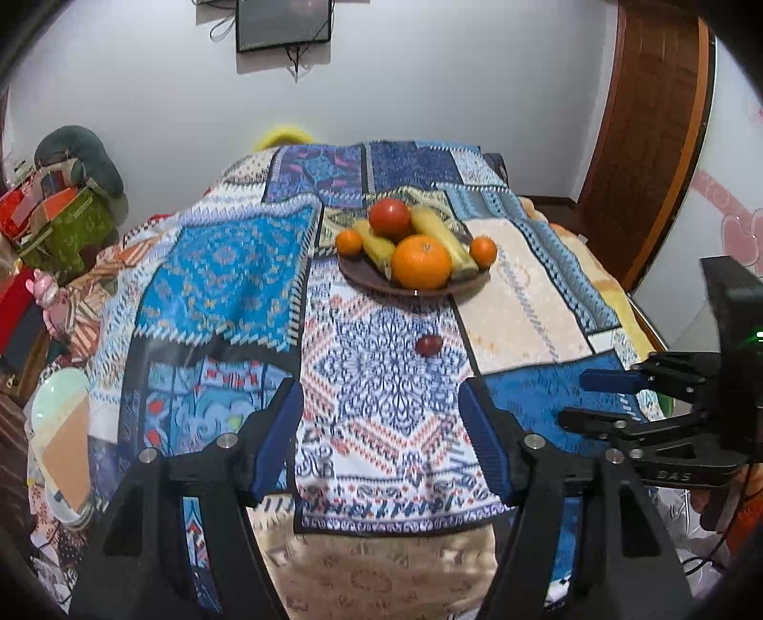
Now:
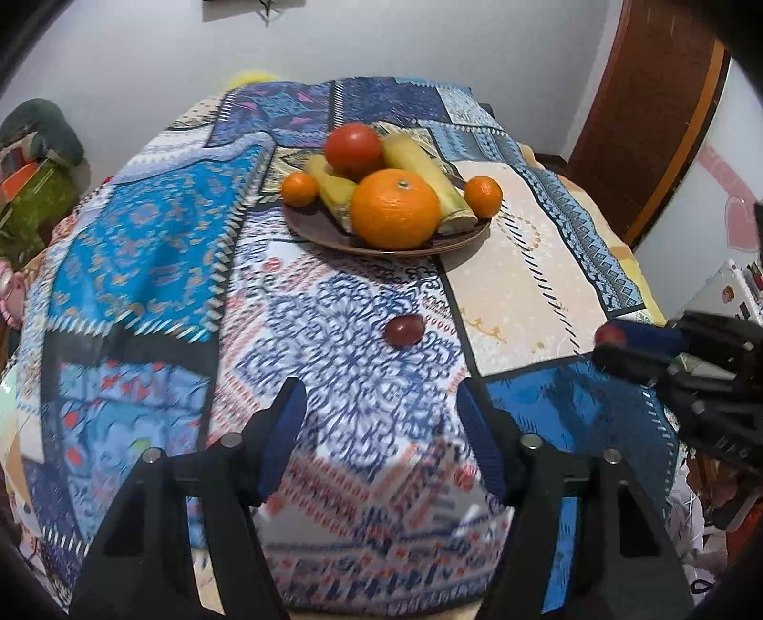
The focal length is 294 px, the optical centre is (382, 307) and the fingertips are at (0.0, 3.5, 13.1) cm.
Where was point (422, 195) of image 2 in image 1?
[439, 255]
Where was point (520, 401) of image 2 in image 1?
[508, 390]
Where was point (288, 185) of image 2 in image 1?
[340, 242]
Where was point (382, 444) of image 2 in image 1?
[415, 414]
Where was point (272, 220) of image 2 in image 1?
[330, 267]
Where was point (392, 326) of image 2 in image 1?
[420, 342]
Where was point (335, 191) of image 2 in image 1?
[378, 249]
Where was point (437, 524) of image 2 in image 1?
[453, 464]
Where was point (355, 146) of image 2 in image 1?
[391, 217]
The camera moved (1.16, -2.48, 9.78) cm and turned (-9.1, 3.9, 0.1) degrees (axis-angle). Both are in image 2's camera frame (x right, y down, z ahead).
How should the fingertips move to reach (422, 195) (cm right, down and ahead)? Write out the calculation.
Match in image 1: (439, 255)
Lens distortion: too large to triangulate
Depth by eye ≈ 18.6 cm
Right of the camera ≈ 2.7 cm
Down from the camera ≈ -7.5 cm
From the fingertips = (right, down, depth) − fingertips = (2.7, -7.5, 18.6) − (0.0, 3.5, 13.1) = (2.7, -11.0, 5.5) cm
If I closed now, would that point be between the fingertips? no
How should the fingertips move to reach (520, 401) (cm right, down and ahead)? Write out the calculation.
Match in image 1: (508, 390)
Lens distortion: large, but it mostly cancels out here
Corrected for the turn = (508, 390) rotated by (9.1, -3.9, -0.1) degrees = (482, 340)
Disparity in y = 340 − 401 = -61 px
Pixels from centre = 340 − 307 = 33 px
Depth = (focal length × move down − pixels from centre × move ahead) ÷ disparity = (294 × (-2.48) − 33 × 9.78) ÷ (-61) = (-729.12 − 322.74) ÷ (-61) = -1051.86 ÷ (-61) = 17.2 cm
Right of the camera ≈ 9.2 cm
Down from the camera ≈ 6.2 cm
From the fingertips = (right, down, depth) − fingertips = (9.2, 6.2, 17.2) − (0.0, 3.5, 13.1) = (9.2, 2.7, 4.1) cm
If I closed now, would that point be between the fingertips? no
